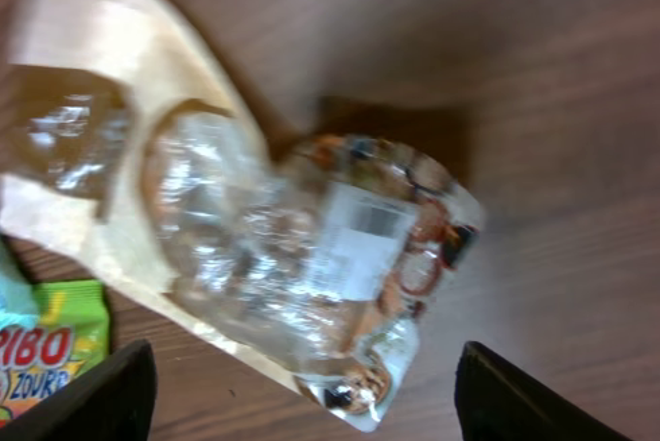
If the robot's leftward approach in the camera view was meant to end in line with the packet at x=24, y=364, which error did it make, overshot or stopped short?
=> Stopped short.
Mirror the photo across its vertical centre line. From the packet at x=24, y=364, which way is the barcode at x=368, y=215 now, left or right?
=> Left.
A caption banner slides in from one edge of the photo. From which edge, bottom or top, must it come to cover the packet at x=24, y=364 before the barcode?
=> Bottom.
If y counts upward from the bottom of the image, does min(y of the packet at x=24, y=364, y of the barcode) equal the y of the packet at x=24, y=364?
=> Yes.
